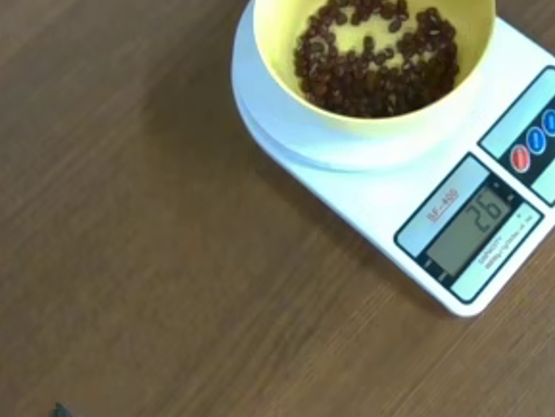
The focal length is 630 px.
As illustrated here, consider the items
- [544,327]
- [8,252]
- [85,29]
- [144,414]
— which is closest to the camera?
[544,327]

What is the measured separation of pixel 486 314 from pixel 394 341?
0.054 metres

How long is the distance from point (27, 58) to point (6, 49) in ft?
0.058

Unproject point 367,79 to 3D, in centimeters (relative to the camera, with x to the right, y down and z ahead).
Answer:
(5.0, -7.0, 34.2)

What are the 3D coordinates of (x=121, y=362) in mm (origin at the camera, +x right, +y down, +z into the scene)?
(-86, 88, 368)

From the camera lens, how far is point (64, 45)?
445 millimetres

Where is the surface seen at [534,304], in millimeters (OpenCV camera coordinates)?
(144, 54, 329)

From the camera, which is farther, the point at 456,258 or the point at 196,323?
the point at 196,323

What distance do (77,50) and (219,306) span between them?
0.201 m

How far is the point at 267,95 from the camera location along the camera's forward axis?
0.357 m

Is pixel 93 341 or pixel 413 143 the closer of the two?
pixel 413 143

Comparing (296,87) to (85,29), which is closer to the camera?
(296,87)

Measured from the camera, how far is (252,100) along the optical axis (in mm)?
362

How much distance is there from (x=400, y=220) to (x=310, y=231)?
0.058 m

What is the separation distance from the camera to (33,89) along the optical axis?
438 millimetres

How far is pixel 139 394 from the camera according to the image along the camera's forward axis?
0.359 metres

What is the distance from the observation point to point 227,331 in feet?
1.183

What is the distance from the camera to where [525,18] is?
0.385m

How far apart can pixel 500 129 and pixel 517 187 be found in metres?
0.035

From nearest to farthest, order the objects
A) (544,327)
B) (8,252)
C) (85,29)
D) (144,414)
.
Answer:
(544,327) < (144,414) < (8,252) < (85,29)

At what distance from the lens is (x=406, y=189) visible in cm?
34.1

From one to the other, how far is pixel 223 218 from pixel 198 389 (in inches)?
3.93

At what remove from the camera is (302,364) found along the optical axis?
13.61 inches
